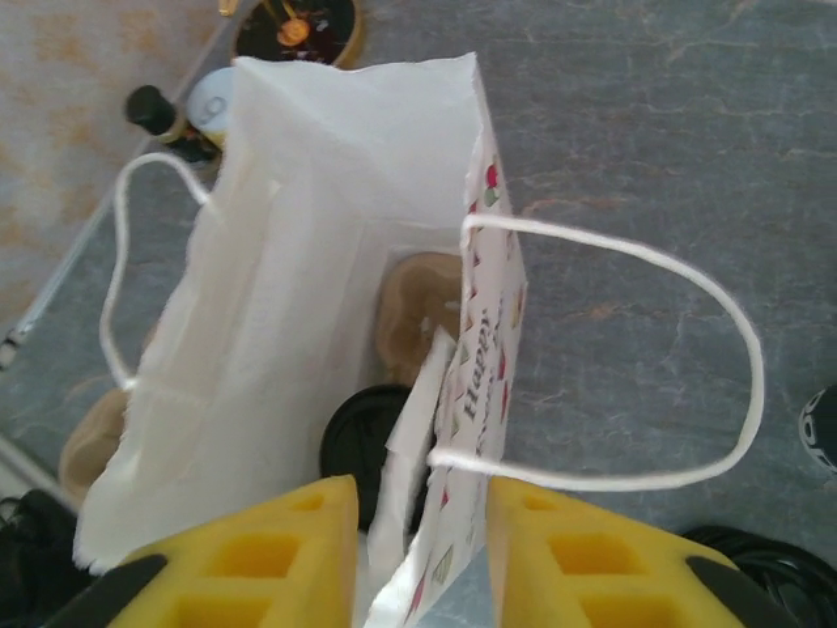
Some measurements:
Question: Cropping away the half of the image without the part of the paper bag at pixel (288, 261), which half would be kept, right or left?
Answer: left

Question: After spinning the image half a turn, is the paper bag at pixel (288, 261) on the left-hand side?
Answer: no

